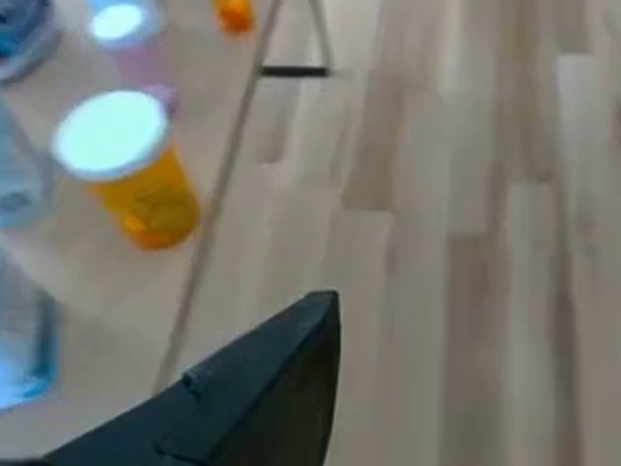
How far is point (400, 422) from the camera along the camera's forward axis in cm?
43.4

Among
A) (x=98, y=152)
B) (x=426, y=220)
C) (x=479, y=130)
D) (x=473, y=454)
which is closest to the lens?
(x=98, y=152)

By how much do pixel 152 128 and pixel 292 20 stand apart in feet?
1.306

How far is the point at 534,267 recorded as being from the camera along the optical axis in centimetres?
47.4

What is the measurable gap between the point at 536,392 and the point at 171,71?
29.9cm

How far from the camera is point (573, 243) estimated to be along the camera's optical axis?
0.477 meters

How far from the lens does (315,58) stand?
63.2 centimetres

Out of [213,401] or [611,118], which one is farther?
[611,118]

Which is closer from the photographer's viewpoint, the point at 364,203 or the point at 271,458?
the point at 271,458

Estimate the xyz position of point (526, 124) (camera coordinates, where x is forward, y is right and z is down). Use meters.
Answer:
(0.546, 0.178, -0.089)

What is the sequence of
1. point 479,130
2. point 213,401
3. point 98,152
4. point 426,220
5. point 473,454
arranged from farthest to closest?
point 479,130, point 426,220, point 473,454, point 98,152, point 213,401

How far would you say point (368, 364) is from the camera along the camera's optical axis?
45.9 centimetres

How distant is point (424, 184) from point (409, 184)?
1.2 centimetres

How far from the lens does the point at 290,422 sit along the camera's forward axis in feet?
0.266

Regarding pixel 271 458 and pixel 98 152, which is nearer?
pixel 271 458

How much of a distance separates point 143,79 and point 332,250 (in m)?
0.191

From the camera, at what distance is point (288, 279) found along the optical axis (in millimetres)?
508

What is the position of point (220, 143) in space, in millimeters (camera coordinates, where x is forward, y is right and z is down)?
(388, -47, -49)

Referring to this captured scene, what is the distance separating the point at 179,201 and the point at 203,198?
2.6cm

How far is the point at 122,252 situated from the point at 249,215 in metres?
0.194

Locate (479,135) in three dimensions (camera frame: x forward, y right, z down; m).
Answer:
(0.549, 0.139, -0.080)

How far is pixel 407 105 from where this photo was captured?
581 mm

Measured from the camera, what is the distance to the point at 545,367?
43.3cm
